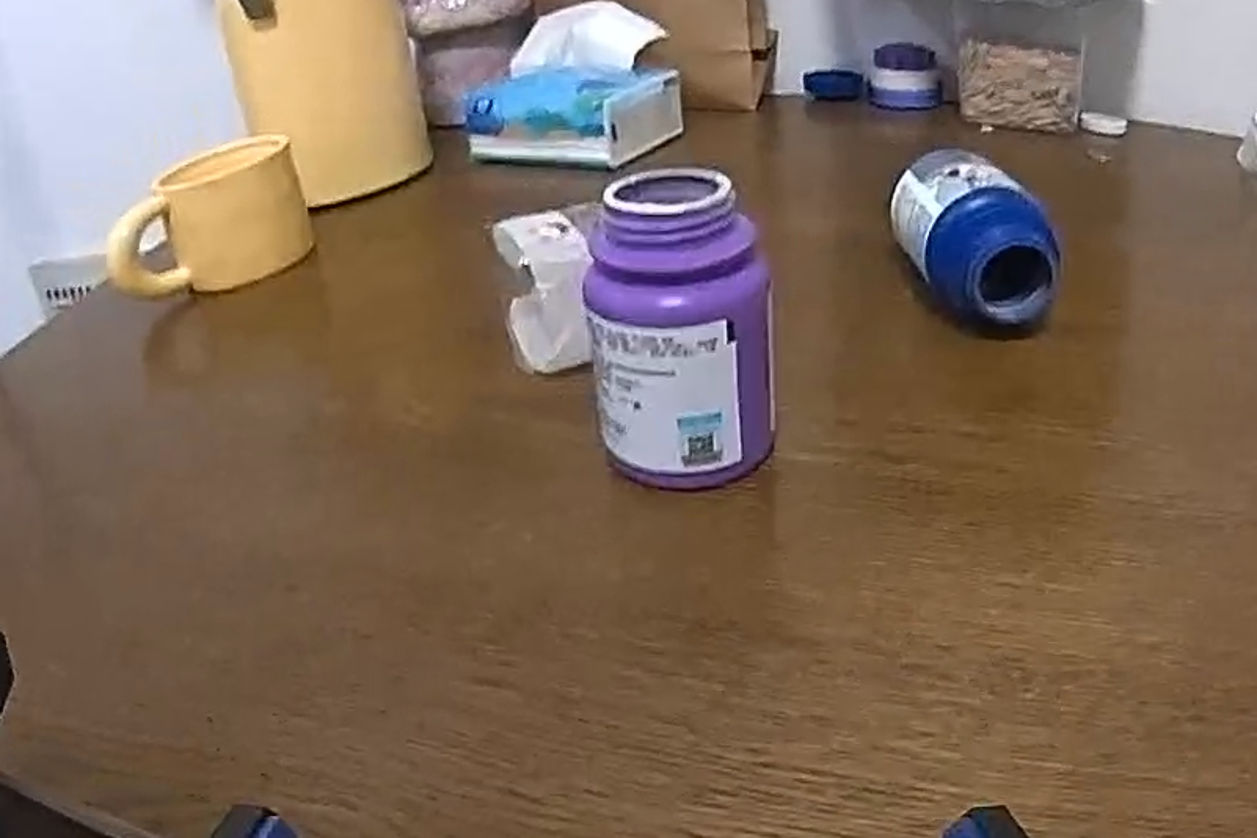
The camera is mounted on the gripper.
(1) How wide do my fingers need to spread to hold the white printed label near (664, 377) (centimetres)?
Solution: 4.7 centimetres
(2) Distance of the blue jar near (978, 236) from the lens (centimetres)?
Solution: 36.8 centimetres
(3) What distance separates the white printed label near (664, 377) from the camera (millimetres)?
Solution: 305 millimetres
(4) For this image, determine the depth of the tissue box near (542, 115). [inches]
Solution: 25.0 inches
